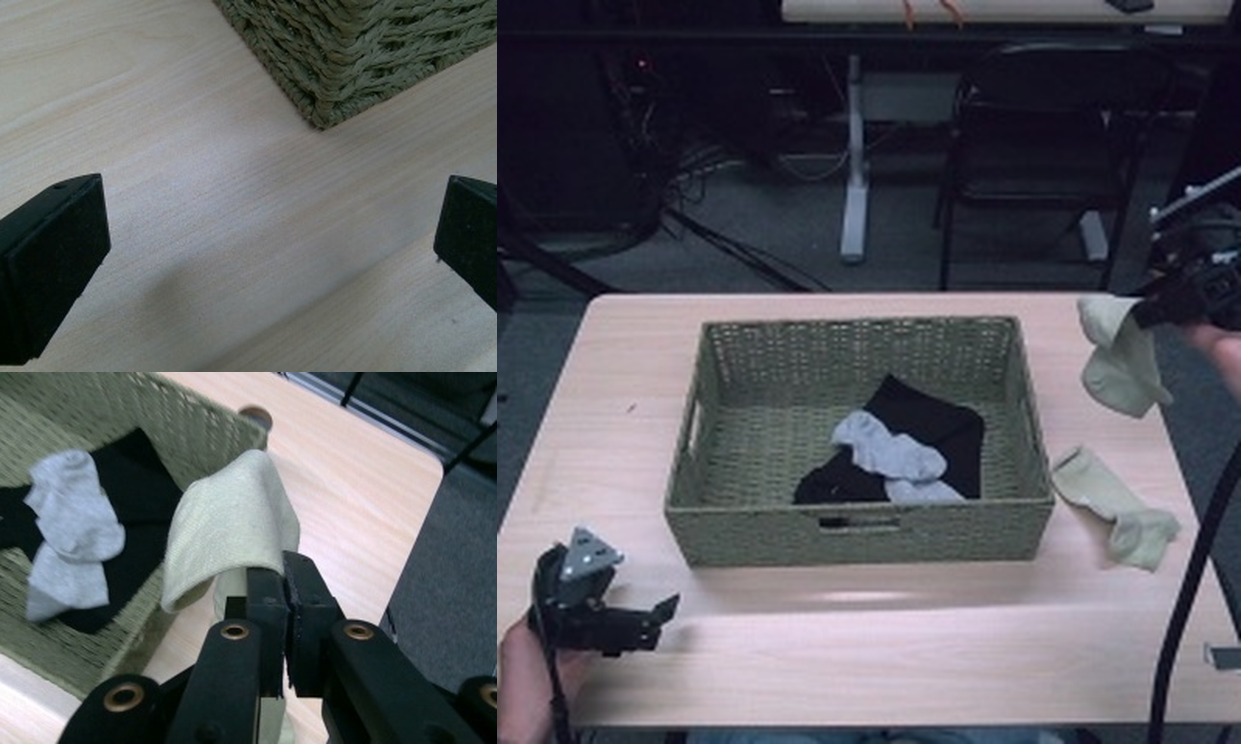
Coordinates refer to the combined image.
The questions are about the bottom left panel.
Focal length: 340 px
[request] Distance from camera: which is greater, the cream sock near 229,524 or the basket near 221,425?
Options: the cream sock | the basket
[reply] the basket
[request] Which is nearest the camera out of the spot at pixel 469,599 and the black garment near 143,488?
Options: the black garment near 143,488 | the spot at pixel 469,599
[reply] the black garment near 143,488
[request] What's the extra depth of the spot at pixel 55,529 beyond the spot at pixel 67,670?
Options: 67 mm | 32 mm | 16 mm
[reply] 67 mm
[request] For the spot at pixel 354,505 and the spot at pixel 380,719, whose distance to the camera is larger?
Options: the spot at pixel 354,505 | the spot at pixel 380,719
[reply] the spot at pixel 354,505
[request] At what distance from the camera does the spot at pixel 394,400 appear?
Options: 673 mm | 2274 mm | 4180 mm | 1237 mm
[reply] 1237 mm
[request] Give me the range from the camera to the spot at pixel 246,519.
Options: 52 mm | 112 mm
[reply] 112 mm
